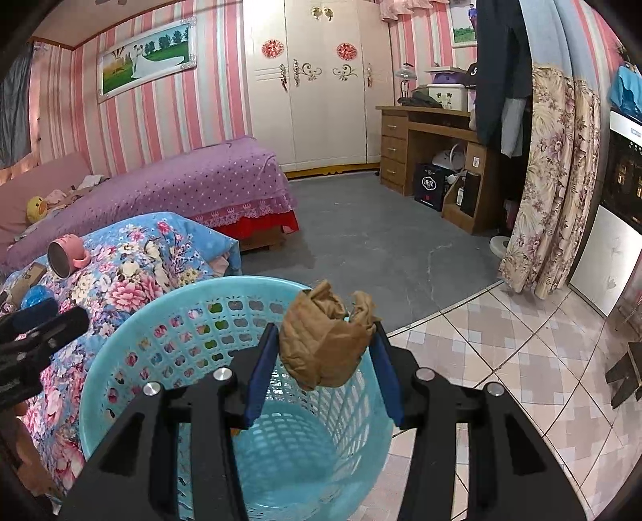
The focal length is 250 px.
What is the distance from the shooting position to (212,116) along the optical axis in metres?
2.287

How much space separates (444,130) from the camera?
1.252 meters

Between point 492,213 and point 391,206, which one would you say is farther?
point 391,206

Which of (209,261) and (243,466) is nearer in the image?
(243,466)

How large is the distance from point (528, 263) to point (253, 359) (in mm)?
1044

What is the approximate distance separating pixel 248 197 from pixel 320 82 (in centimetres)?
181.2

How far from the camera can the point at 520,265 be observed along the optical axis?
74.7 centimetres

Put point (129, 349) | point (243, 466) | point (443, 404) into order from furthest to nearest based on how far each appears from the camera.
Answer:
point (243, 466) → point (129, 349) → point (443, 404)

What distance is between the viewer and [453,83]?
4.233 ft

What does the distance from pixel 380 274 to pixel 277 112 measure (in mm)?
1884

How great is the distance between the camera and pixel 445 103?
1.435 metres

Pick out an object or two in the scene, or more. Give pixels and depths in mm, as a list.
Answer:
- crumpled brown paper wad (325, 344): 100 mm

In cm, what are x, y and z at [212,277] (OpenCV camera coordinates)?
(-20.0, 2.5, 41.9)

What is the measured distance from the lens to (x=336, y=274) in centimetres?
108.1

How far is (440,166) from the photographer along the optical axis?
1598 millimetres

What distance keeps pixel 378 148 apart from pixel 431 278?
2.033 m

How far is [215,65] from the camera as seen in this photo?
1942mm

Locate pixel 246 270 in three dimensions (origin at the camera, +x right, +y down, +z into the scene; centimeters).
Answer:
(-35.6, 3.4, 114.4)
